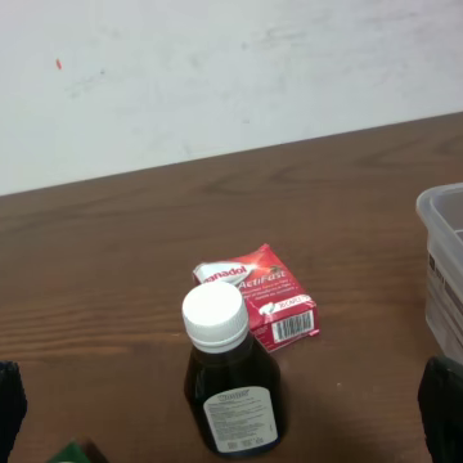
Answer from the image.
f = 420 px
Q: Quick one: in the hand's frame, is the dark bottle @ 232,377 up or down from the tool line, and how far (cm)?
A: Down 8.3 centimetres.
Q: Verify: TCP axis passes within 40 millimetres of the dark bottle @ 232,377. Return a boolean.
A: False
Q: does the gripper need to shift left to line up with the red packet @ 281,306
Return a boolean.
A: False
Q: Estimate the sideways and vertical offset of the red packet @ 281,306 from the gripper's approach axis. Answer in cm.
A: Right 4.9 centimetres / down 10.4 centimetres.
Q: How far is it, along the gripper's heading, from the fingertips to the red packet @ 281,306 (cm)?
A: Approximately 17.0 centimetres.
